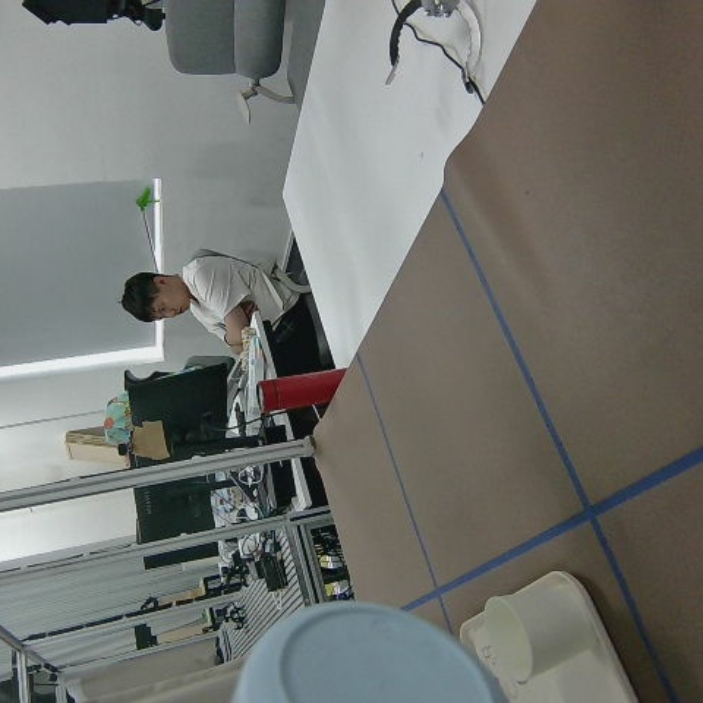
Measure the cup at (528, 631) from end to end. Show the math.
True span ≈ 9.7 cm
Edges: (493, 645), (587, 608)
Span in the image = √((587 - 493)² + (645 - 608)²) = 101 px
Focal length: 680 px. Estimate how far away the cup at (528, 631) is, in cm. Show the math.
Depth = focal length · true span / span in the image = 680 · 9.7 / 101 = 65.3 cm
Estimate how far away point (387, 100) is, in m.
1.139
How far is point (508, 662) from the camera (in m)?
0.643
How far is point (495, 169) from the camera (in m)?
0.691
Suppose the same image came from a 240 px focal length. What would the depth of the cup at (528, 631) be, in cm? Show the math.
Depth = focal length · true span / span in the image = 240 · 9.7 / 101 = 23.0 cm
